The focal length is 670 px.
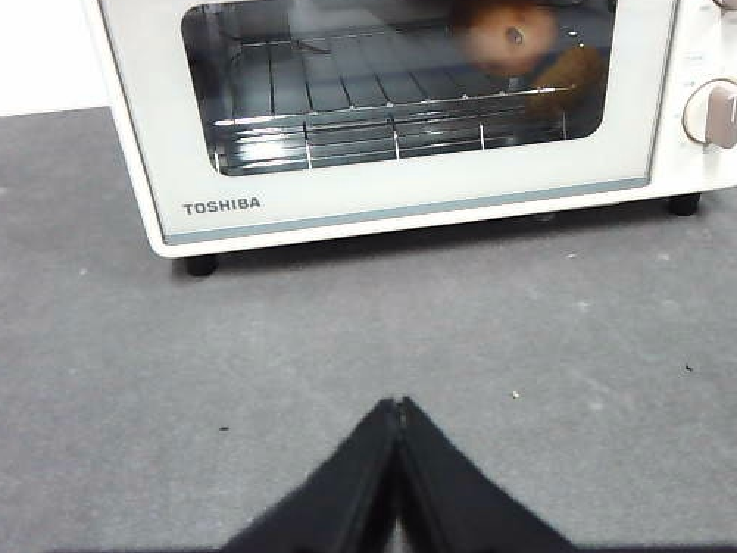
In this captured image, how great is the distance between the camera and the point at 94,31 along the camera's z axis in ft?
1.042

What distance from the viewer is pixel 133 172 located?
0.356 m

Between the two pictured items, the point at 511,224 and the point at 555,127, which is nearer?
the point at 555,127

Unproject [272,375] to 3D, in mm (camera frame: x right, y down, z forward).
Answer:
(-47, 49, 330)

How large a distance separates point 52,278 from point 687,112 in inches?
15.45

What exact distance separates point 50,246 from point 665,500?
0.404 metres

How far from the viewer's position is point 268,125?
0.354 meters

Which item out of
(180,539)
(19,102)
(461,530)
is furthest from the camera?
(19,102)

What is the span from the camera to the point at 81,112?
713 mm

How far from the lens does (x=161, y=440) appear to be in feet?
0.983

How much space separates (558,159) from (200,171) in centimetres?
20.2

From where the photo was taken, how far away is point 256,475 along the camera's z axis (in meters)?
0.278

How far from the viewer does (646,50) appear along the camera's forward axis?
14.03 inches

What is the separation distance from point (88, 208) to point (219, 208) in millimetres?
186

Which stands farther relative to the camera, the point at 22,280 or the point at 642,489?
the point at 22,280

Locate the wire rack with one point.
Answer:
(340,131)

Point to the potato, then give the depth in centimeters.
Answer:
(512, 31), 34.3 centimeters

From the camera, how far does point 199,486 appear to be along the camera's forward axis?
0.904ft

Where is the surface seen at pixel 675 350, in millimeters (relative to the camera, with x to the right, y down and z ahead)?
(151, 36, 323)
